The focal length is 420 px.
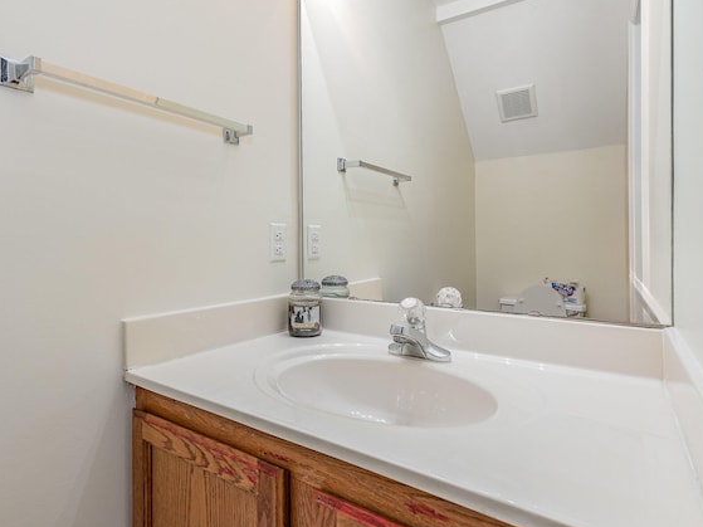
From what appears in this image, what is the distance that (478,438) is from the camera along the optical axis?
1.87 feet

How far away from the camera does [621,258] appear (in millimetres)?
921

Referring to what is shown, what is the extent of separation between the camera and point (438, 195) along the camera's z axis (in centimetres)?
113

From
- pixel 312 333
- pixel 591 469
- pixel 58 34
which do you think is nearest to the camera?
pixel 591 469

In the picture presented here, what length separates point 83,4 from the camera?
0.80 meters

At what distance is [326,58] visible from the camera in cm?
137

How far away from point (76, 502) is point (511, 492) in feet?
2.71

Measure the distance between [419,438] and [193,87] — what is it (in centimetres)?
94

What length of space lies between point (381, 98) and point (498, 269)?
2.12ft

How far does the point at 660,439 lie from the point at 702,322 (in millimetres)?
176

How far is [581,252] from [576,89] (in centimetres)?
37

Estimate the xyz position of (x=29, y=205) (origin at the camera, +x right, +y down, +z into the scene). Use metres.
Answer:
(-0.58, -0.10, 0.73)

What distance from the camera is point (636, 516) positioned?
1.36 feet

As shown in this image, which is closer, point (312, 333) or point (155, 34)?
point (155, 34)

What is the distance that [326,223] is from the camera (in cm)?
137

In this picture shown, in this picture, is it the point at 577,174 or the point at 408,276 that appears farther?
the point at 408,276

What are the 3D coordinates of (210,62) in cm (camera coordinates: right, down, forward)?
(-36, -51, 105)

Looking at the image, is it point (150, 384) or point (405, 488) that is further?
point (150, 384)

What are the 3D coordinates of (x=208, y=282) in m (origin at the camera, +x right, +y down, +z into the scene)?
(-0.37, 0.05, 1.05)

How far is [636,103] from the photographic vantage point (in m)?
0.88

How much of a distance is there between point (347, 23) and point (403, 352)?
3.58 ft

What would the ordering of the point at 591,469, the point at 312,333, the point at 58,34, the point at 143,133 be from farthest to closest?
1. the point at 312,333
2. the point at 143,133
3. the point at 58,34
4. the point at 591,469

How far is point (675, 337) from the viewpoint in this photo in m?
0.72
